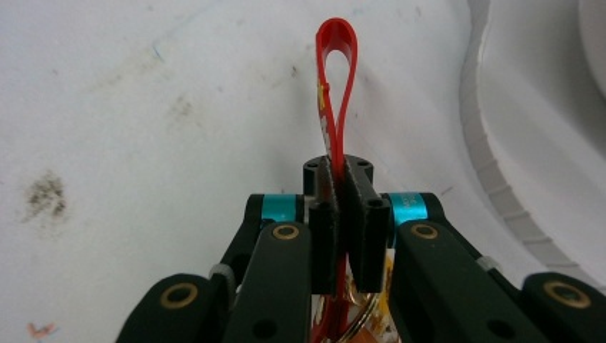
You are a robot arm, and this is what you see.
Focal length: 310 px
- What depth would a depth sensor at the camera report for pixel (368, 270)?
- 7.8 centimeters
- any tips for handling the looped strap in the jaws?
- Keep the jaws closed on both layers and lift slowly so the strap doesn't slip out.
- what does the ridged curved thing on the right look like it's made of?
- It looks like white molded plastic.
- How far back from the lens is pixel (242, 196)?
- 13.1 centimeters
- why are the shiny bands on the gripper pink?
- They aren't pink, the shiny bands on the gripper are teal blue.
